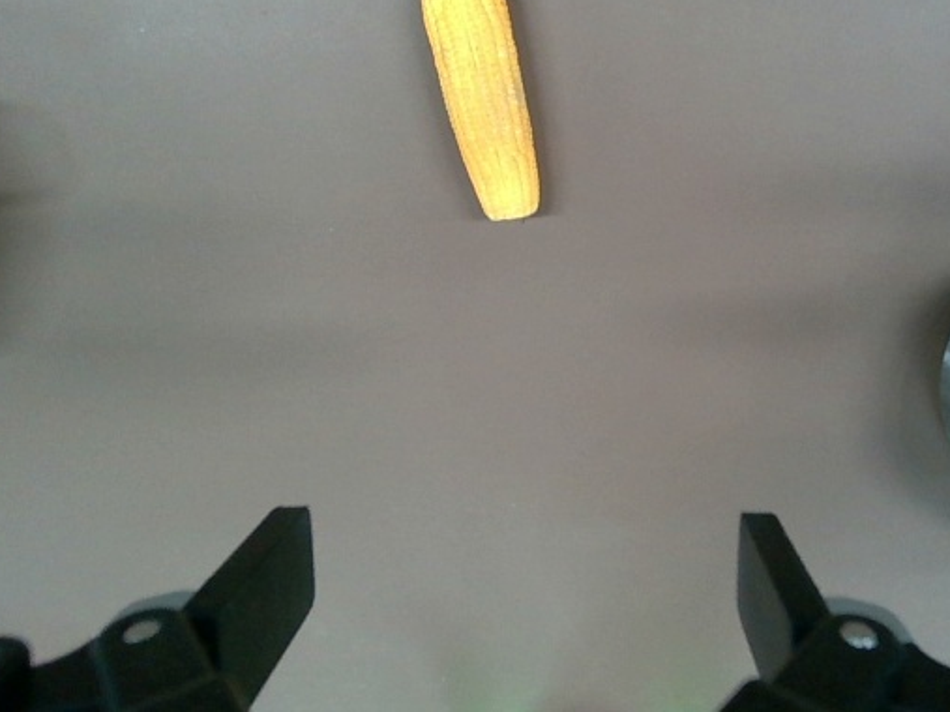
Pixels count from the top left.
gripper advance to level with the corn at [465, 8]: 0.280 metres
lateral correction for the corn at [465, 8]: Left
